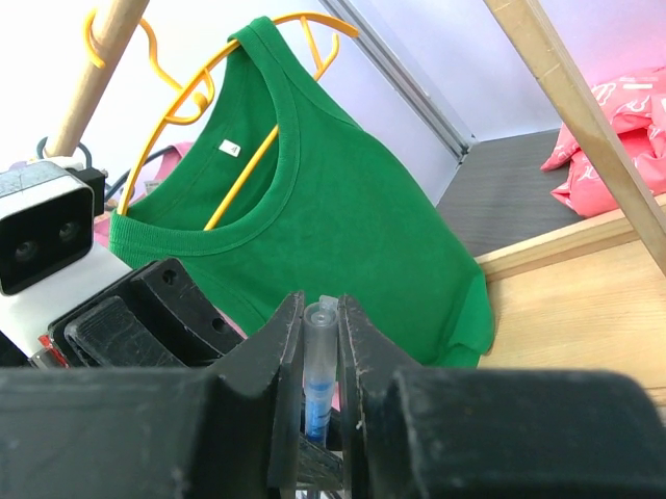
- In terms of distance to the camera, which is greater: pixel (244, 303) or pixel (568, 242)?
- pixel (568, 242)
- In terms of distance to the camera, which is greater: pixel (88, 141) or pixel (609, 445)?
- pixel (88, 141)
- In terms of distance to the camera, which is greater: pixel (567, 145) or pixel (408, 161)?
- pixel (408, 161)
